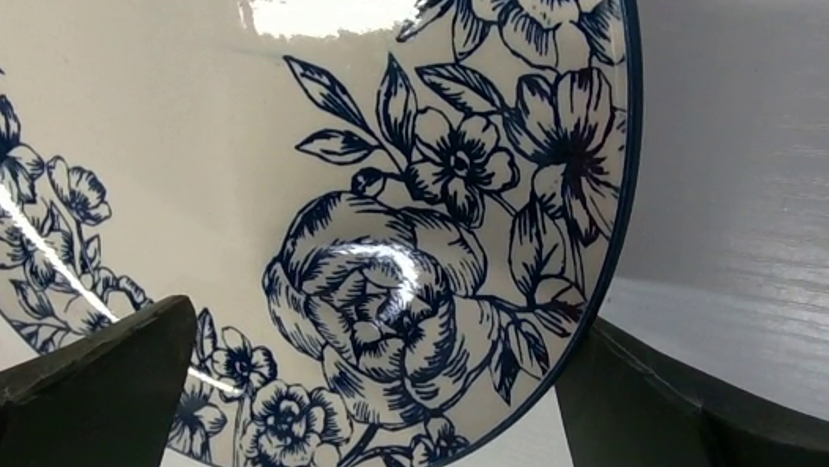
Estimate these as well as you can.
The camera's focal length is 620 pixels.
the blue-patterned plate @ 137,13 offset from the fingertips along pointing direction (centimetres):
7.7
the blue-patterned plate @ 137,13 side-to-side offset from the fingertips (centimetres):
6.6 left
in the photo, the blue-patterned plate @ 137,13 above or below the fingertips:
above
